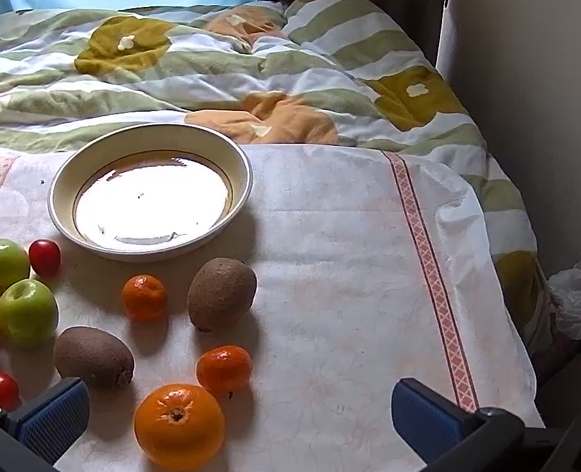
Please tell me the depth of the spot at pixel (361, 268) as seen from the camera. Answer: 17.0 inches.
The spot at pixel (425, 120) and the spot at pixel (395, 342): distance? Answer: 26.0 inches.
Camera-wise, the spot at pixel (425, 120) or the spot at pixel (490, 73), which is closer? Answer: The spot at pixel (425, 120).
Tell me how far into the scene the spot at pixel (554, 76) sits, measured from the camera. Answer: 36.0 inches.
